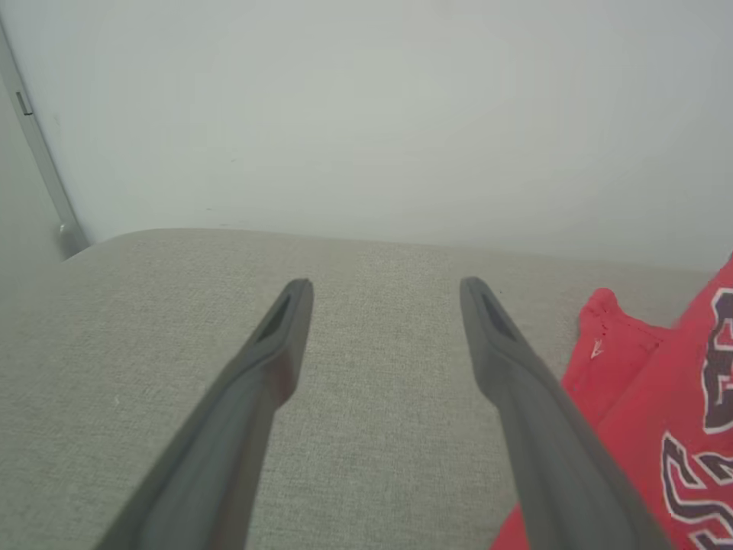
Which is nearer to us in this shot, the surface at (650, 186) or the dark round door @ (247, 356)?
I can't spot any dark round door.
Can you see a bare white wall? (Y/N)
Y
For this image, determine the depth of the grey strip @ (28, 130).
635 millimeters
Give me the depth of the surface at (502, 506).
187 millimeters
